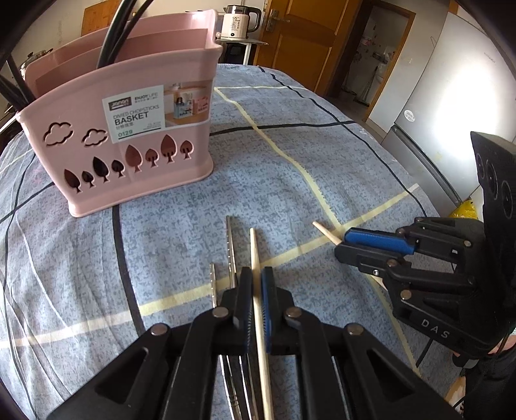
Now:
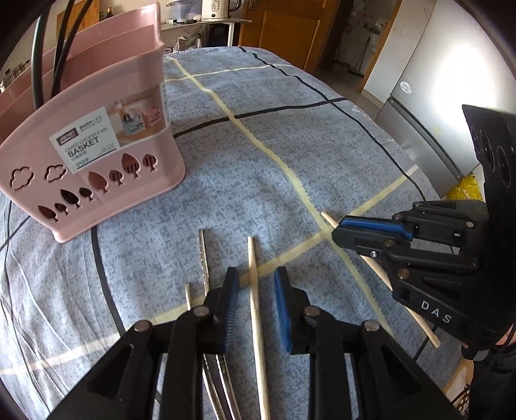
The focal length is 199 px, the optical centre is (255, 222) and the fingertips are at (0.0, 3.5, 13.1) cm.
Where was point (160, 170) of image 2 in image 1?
[193, 159]
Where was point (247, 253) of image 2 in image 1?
[270, 241]
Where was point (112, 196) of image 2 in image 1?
[141, 177]
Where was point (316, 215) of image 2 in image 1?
[331, 215]
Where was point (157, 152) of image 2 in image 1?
[195, 141]
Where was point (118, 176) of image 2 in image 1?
[153, 157]
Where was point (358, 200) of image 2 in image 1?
[366, 206]
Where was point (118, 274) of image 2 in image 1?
[138, 249]
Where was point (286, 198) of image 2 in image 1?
[305, 198]
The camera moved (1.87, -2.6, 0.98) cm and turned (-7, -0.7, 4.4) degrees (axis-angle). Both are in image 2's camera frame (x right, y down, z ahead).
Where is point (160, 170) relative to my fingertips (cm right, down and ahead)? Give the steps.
Match in image 1: (193, 159)
Lens distortion: noticeable, but triangulation still works here
Corrected for the turn = (193, 159) rotated by (7, 0.7, -4.4) degrees = (187, 137)
Shift in y = 137 - 170 = -33 px
Pixels from centre = 137 - 222 = -85 px
Depth = (focal length * move down - pixels from centre * move ahead) / shift = (199 * (-2.6) - (-85) * 0.98) / (-33) = (-517.4 - (-83.3)) / (-33) = -434.1 / (-33) = 13.2 cm
Right of the camera ~ -7.0 cm
Down from the camera ~ -3.8 cm
From the fingertips = (right, down, depth) - fingertips = (-7.0, -3.8, 13.2) - (0.0, 3.5, 13.1) = (-7.0, -7.3, 0.1) cm
Between the fingers? no
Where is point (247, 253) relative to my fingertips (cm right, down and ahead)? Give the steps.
Match in image 1: (270, 241)
Lens distortion: small
Corrected for the turn = (270, 241) rotated by (7, 0.7, -4.4) degrees = (273, 215)
Shift in y = 215 - 253 = -38 px
Pixels from centre = 215 - 222 = -7 px
Depth = (focal length * move down - pixels from centre * move ahead) / shift = (199 * (-2.6) - (-7) * 0.98) / (-38) = (-517.4 - (-6.86)) / (-38) = -510.54 / (-38) = 13.4 cm
Right of the camera = (x - centre x) * depth / focal length = (247 - 255) * 13.4 / 199 = -0.5 cm
Down from the camera = (y - centre y) * depth / focal length = (253 - 222) * 13.4 / 199 = 2.1 cm
From the fingertips = (right, down, depth) - fingertips = (-0.5, 2.1, 13.4) - (0.0, 3.5, 13.1) = (-0.5, -1.4, 0.3) cm
Between the fingers? maybe
